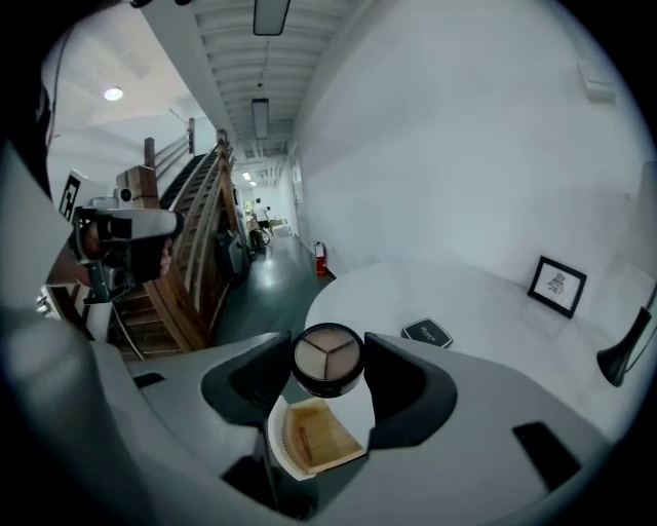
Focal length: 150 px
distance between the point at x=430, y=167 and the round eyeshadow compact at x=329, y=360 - 28.4 inches
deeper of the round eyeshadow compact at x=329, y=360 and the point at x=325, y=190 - The point at x=325, y=190
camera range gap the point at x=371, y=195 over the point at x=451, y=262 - 16.1 inches
